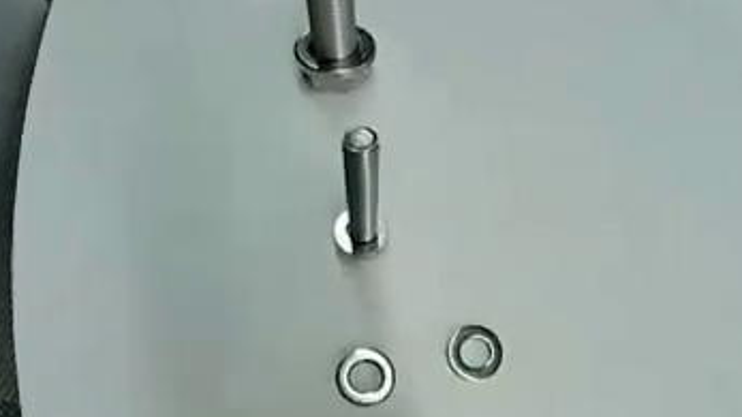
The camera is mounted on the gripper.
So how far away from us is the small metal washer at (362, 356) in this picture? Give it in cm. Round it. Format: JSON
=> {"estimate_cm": 15}
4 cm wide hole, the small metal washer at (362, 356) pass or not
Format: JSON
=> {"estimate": true}
